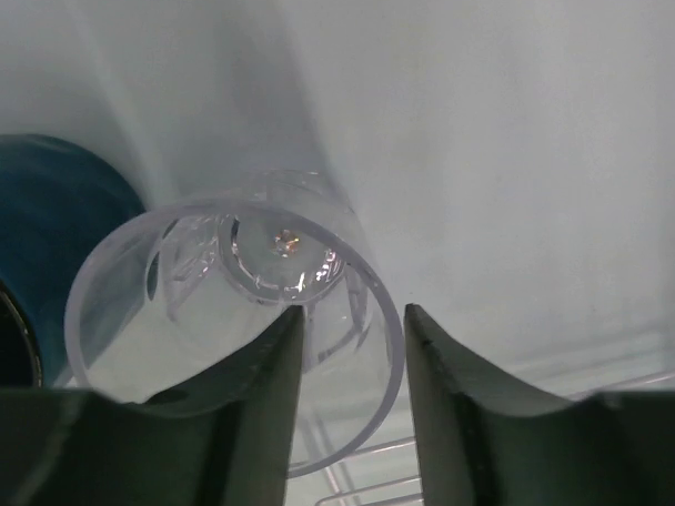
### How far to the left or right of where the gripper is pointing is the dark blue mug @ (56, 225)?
0.083 m to the left

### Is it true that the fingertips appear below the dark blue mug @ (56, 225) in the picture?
yes

